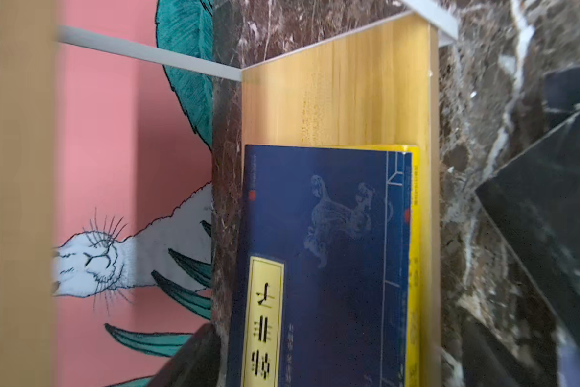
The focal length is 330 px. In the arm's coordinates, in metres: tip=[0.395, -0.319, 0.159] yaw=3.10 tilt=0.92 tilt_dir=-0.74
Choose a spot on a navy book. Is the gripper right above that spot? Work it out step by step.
Navy book: pixel (325, 276)
Going straight down, the gripper lands at: (506, 257)
Gap right in the image ~ -0.082 m
Gap up in the image ~ -0.012 m
Image right, in the arm's axes = (cos(yaw), sin(yaw)) = (cos(3.10), sin(3.10)) = (-0.999, 0.042)
Image up, in the arm's axes = (-sin(yaw), cos(yaw)) = (-0.042, -0.999)
Move = gap right * image right + gap up * image up = -0.082 * (-0.999, 0.042) + (-0.012) * (-0.042, -0.999) = (0.082, 0.009) m
New position = tip + move = (0.395, -0.319) + (0.082, 0.009) = (0.477, -0.310) m
Length of the move = sqrt(0.082**2 + 0.009**2) = 0.082 m
Lined up (within 0.02 m)? 0.082 >= 0.02, so no
